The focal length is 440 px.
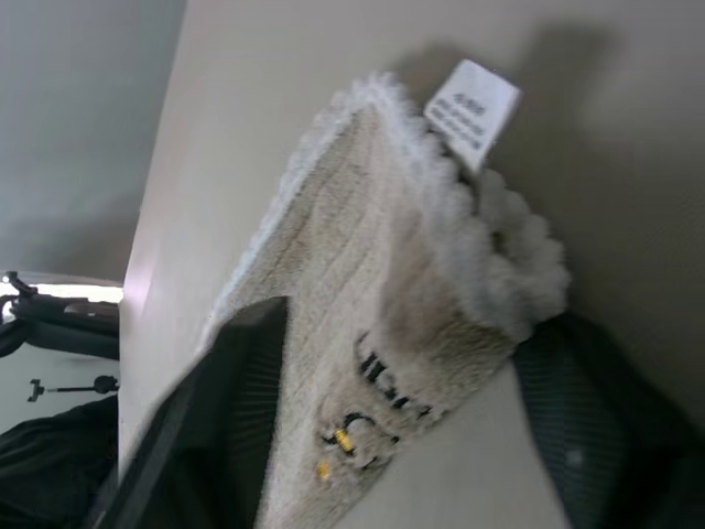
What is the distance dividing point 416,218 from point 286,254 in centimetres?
7.9

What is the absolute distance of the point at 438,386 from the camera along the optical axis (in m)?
0.100

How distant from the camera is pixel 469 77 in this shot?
9.7 cm

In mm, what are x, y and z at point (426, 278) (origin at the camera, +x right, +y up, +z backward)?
(17, -3, -93)

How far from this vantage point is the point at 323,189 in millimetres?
145

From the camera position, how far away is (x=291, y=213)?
0.155 m

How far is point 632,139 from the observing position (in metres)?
0.075

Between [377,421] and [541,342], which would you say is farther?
[377,421]

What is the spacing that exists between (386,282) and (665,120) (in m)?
0.064

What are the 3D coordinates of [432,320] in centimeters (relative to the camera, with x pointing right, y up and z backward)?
(1.8, -1.2, -9.4)

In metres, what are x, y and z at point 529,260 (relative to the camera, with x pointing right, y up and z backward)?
(0.033, 0.001, -0.079)

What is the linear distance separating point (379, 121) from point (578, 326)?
0.073m

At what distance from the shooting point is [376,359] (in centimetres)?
11.0

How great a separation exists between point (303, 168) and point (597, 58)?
0.092m

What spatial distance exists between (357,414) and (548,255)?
0.218ft

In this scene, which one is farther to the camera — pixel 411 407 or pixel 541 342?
pixel 411 407

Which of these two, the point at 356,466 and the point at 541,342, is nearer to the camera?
the point at 541,342

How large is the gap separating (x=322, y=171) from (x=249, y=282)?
66 mm

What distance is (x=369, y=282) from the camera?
12.2 cm

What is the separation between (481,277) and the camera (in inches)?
3.05

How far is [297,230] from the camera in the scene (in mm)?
157
